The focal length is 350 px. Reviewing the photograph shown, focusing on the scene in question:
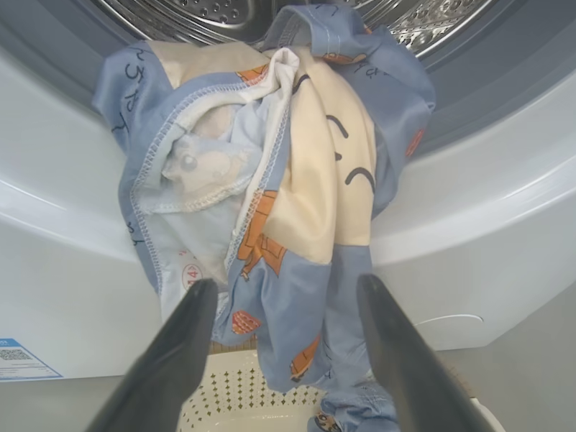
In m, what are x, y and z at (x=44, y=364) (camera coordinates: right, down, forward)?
(-0.242, 0.148, 0.349)

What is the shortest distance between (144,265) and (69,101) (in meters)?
0.105

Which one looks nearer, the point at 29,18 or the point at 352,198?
the point at 29,18

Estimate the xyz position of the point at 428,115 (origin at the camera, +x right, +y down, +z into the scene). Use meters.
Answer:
(0.081, -0.058, 0.205)

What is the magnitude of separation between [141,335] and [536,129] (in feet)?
1.147

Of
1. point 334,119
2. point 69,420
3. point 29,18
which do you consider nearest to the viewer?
point 29,18

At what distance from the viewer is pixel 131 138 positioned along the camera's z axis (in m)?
0.186

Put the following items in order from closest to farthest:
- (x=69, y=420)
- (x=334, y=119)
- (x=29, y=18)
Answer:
1. (x=29, y=18)
2. (x=334, y=119)
3. (x=69, y=420)

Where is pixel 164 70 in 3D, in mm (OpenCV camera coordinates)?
(-61, -72, 177)

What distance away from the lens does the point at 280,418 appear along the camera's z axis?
394mm

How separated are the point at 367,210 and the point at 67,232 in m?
0.182

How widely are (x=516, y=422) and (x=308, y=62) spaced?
1.568 ft

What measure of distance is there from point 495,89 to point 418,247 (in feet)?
0.402

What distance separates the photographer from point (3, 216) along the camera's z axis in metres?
0.197

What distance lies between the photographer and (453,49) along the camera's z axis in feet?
0.795

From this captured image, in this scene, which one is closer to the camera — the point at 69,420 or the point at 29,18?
the point at 29,18

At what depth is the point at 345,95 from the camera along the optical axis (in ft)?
0.662

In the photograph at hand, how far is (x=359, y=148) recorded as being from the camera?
0.201m

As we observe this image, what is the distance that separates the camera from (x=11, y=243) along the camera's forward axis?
21.2 cm

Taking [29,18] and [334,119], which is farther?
[334,119]

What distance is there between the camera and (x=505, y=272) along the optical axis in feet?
1.020

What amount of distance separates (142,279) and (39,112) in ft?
0.423

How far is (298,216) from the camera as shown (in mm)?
191
